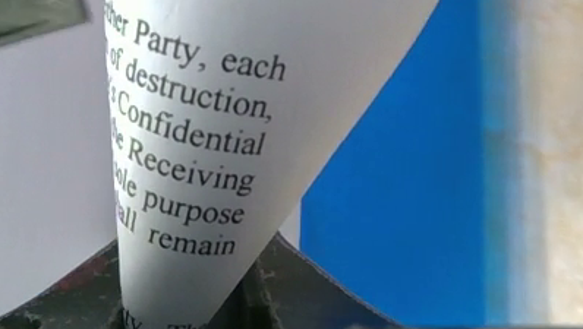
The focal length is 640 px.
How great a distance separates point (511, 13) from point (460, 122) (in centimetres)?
6.9

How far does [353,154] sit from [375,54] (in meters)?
0.404

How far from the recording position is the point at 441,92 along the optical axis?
0.402 metres

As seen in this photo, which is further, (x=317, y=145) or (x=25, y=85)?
(x=25, y=85)

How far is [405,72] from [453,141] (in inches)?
2.43

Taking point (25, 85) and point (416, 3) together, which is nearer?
point (416, 3)

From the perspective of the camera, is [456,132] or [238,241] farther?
[456,132]

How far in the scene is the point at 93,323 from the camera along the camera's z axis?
0.073m

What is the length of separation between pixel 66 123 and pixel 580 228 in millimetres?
735

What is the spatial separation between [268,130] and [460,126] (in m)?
0.334

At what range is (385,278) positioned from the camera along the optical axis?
1.477 ft

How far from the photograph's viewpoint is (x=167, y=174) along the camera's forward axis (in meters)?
0.074

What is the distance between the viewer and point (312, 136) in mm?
76

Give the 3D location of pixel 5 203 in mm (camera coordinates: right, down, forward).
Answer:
(-406, 57, 865)

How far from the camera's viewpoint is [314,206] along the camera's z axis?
0.521m

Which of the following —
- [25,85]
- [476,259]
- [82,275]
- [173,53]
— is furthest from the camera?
[25,85]

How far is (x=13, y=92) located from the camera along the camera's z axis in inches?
33.09

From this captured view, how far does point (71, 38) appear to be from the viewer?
868 millimetres

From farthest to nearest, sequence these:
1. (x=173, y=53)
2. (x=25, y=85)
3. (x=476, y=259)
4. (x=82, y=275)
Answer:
(x=25, y=85) > (x=476, y=259) > (x=82, y=275) > (x=173, y=53)

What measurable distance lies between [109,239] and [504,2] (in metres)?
0.751

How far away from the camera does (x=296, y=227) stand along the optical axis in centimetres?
54.0

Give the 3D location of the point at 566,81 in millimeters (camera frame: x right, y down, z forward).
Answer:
(137, -43, 332)

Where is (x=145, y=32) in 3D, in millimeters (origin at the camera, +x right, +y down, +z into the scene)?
(-16, -14, 67)
